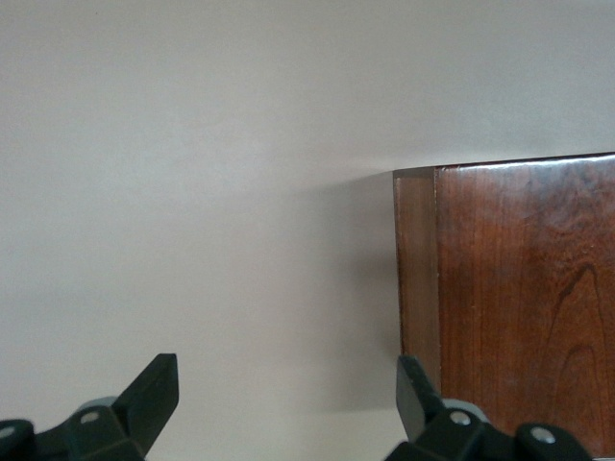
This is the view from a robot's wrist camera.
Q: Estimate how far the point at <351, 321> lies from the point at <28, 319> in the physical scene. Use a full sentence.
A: The segment joining the point at <28, 319> and the point at <351, 321> has a length of 21.8 inches.
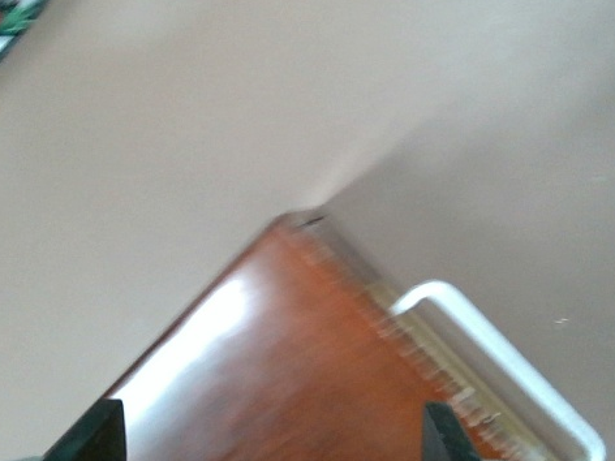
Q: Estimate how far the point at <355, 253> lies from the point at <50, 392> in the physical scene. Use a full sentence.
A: The segment joining the point at <50, 392> and the point at <355, 253> has a length of 14.5 inches.
